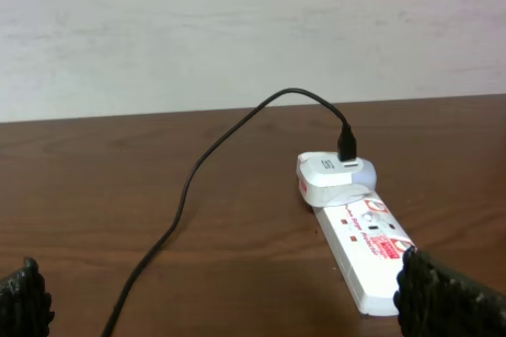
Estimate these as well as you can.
Is the socket located at the right of the gripper, in this picture? Answer: yes
I need the approach-axis distance from the fingertips to the socket. Tell me briefly. Answer: Approx. 6.8in.
